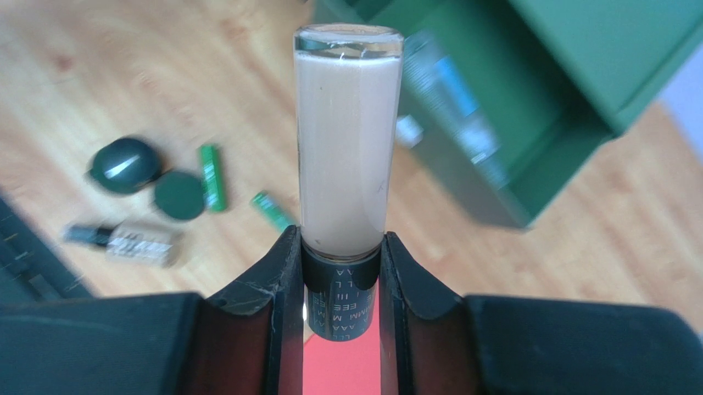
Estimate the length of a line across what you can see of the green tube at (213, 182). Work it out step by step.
Real span ≈ 6.8 cm
Edges: (210, 144), (217, 212)
Span in the image = sqrt((217 - 210)^2 + (212 - 144)^2) = 68 px
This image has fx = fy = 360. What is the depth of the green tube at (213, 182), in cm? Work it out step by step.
Depth = focal length * real span / span in the image = 360 * 6.8 / 68 = 36.0 cm
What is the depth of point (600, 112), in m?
0.223
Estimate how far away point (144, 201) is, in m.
0.355
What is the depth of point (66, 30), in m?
0.348
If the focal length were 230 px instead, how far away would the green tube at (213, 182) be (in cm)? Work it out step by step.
Depth = focal length * real span / span in the image = 230 * 6.8 / 68 = 23.0 cm
